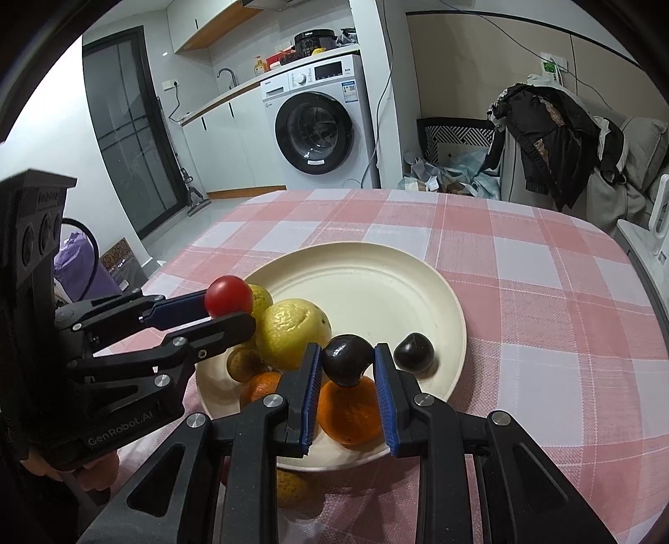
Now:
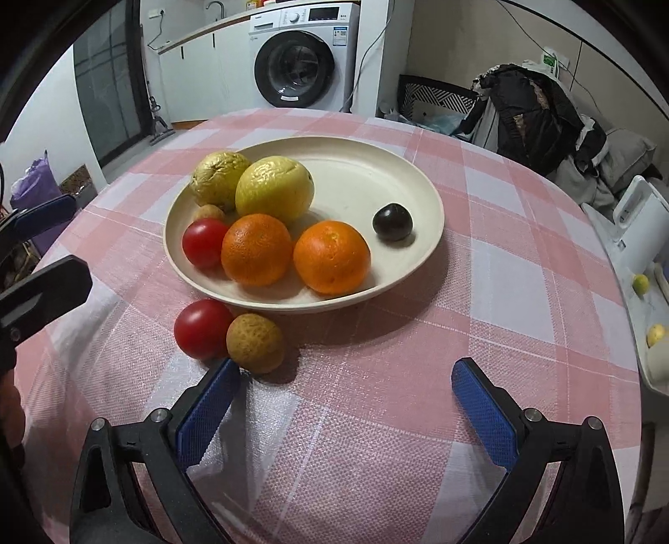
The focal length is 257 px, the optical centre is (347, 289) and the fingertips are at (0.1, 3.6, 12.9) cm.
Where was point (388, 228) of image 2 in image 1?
[409, 364]
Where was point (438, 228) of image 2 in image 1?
[461, 350]
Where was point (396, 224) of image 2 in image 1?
[416, 359]
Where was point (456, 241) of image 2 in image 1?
[484, 352]
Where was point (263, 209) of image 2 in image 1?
[281, 364]
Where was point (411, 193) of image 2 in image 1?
[434, 304]
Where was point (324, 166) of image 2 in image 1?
[347, 278]
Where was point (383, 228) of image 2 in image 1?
[404, 363]
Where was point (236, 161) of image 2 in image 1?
[255, 297]
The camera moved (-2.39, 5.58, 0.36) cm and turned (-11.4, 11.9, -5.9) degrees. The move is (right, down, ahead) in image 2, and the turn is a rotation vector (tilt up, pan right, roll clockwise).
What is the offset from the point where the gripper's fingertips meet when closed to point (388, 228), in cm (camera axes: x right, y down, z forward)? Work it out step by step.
Match in image 1: (409, 364)
Lens distortion: small
Corrected for the turn = (409, 364) rotated by (11.4, -11.9, 5.9) degrees = (348, 313)
Disparity in y = 313 - 228 = 85 px
Pixels from centre = 313 - 289 = 24 px
Depth = (focal length × move down - pixels from centre × move ahead) / disparity = (257 × 5.58 - 24 × 0.36) / 85 = (1434.06 - 8.64) / 85 = 1425.42 / 85 = 16.8 cm
Right of the camera ≈ 2.8 cm
Down from the camera ≈ -4.1 cm
Offset = (right, down, depth) - fingertips = (2.8, -4.1, 16.8) - (0.1, 3.6, 12.9) = (2.7, -7.7, 3.9) cm
Would the fingertips close on that exact spot? no
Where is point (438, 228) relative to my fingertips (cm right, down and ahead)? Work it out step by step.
Match in image 1: (461, 350)
Lens distortion: too large to triangulate
Depth by eye ≈ 14.6 cm
Right of the camera ≈ 5.5 cm
Down from the camera ≈ -3.7 cm
Offset = (right, down, depth) - fingertips = (5.5, -3.7, 14.6) - (0.1, 3.6, 12.9) = (5.4, -7.3, 1.7) cm
Would the fingertips close on that exact spot? no
